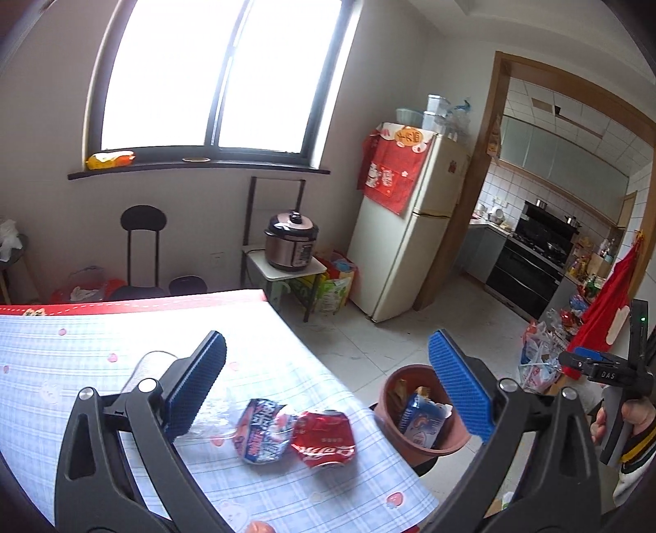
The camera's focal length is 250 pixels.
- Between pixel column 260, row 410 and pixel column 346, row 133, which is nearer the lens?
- Pixel column 260, row 410 is nearer the lens.
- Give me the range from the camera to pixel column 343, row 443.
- Its depth is about 31.2 centimeters.
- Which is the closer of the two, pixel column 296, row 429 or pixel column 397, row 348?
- pixel column 296, row 429
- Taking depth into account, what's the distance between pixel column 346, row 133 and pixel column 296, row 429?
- It comes to 168.9 centimeters.
